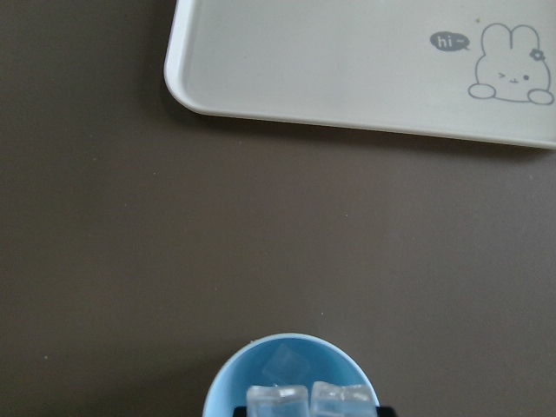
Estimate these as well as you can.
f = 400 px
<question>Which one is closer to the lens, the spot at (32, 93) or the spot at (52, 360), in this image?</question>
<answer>spot at (52, 360)</answer>
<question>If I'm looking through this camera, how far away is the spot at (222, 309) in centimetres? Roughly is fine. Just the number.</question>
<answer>26</answer>
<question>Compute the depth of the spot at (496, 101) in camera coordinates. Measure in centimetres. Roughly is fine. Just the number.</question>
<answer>28</answer>
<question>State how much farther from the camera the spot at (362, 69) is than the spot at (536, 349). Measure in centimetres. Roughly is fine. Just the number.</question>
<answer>4</answer>
